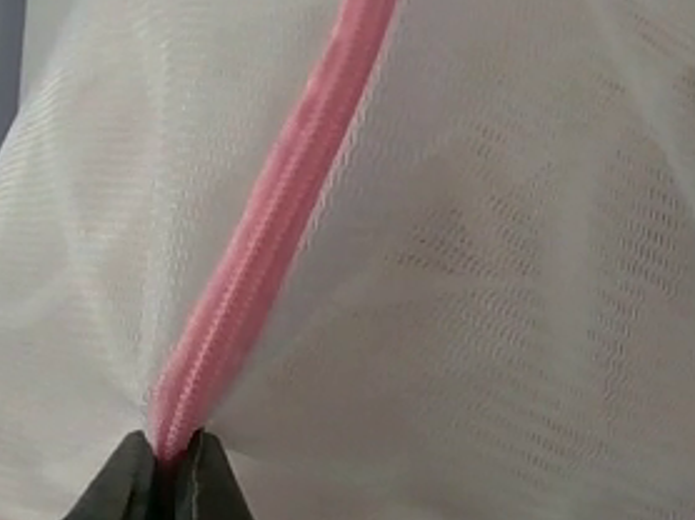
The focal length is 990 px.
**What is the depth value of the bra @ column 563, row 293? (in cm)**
14.8 cm

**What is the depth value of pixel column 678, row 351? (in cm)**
15.6 cm

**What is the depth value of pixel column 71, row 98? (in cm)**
17.4 cm

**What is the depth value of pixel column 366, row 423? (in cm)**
14.3 cm

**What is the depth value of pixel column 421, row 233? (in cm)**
14.2 cm

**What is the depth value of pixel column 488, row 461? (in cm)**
14.8 cm

